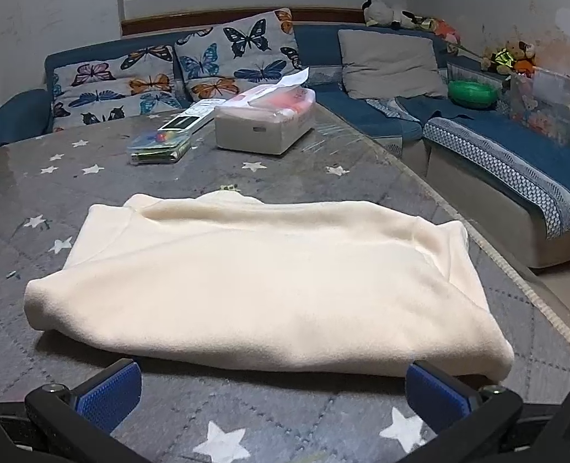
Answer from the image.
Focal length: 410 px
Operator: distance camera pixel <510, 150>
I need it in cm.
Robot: About 137.6 centimetres.
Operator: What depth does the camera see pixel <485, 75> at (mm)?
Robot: About 1938 millimetres.
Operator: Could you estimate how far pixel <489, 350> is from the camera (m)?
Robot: About 0.179 metres.
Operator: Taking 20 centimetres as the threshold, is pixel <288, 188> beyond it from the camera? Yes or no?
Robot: Yes.
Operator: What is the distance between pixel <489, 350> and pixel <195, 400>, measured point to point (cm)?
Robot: About 15.0 centimetres.
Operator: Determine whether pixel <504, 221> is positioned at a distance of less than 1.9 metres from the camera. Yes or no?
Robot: Yes.
